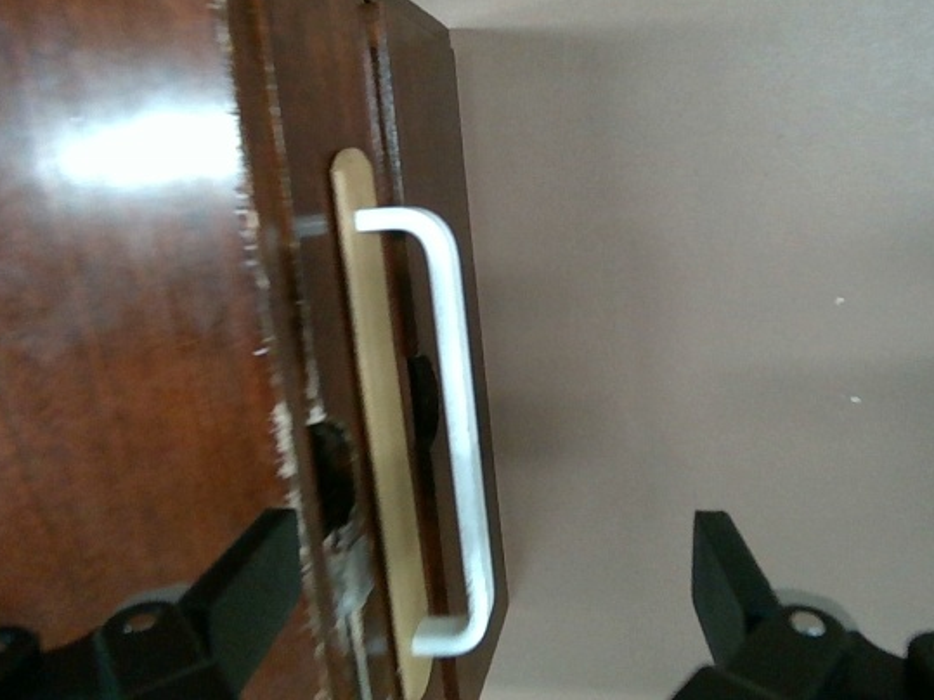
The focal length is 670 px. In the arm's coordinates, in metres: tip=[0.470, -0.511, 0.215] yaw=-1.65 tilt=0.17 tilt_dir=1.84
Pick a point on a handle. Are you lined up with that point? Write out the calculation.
Handle: pixel (441, 635)
Where the gripper would land: (581, 343)
Offset right in the picture: about -0.038 m
Offset up in the picture: about -0.074 m
Picture right, in the arm's axes = (cos(yaw), sin(yaw)) = (cos(-1.65), sin(-1.65)) = (-0.079, -0.997)
Picture up, in the arm's axes = (-sin(yaw), cos(yaw)) = (0.997, -0.079)
Move = offset right * picture right + offset up * picture up = -0.038 * (-0.079, -0.997) + (-0.074) * (0.997, -0.079) = (-0.071, 0.044) m
Target = tip + move = (0.470, -0.511) + (-0.071, 0.044) = (0.399, -0.467) m
Length of the move = sqrt((-0.071)^2 + 0.044^2) = 0.084 m
Lined up (within 0.02 m)? 0.084 >= 0.02, so no
